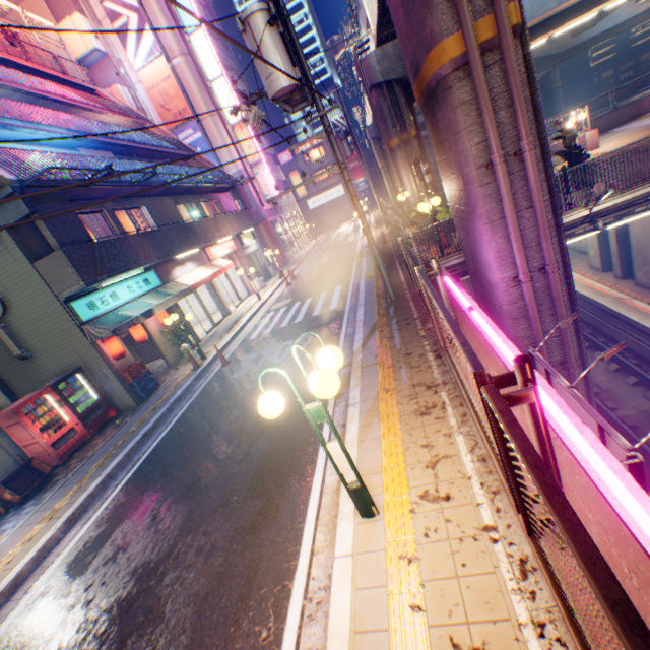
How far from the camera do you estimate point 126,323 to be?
36.3ft

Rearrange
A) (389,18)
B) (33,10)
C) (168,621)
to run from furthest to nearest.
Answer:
(33,10) → (389,18) → (168,621)

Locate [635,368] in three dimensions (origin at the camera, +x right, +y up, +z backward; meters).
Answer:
(12.12, -1.69, -12.70)

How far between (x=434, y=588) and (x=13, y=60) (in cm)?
2798

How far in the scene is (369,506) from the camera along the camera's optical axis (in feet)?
12.5

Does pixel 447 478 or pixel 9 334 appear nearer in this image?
pixel 447 478

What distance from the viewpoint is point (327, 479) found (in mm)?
4953

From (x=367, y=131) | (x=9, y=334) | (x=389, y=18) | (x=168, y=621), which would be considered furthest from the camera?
(x=367, y=131)

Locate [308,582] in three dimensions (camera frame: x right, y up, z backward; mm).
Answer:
(-191, -2938, -3709)

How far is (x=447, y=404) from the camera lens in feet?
16.5

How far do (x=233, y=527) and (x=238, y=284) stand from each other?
20449mm

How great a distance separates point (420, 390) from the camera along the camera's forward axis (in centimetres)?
561

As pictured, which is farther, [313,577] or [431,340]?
[431,340]

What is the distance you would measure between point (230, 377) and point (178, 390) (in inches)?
77.3

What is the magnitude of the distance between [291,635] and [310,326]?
925cm

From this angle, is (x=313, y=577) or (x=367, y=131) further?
(x=367, y=131)

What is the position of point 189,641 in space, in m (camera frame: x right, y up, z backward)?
(-1.53, -3.58, -3.68)

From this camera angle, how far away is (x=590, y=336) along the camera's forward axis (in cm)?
1530

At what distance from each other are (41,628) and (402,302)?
9600 millimetres

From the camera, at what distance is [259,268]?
25250 millimetres

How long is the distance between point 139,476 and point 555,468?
8.29m

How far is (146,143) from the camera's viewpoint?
1889cm

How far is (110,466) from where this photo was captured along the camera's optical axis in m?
8.03
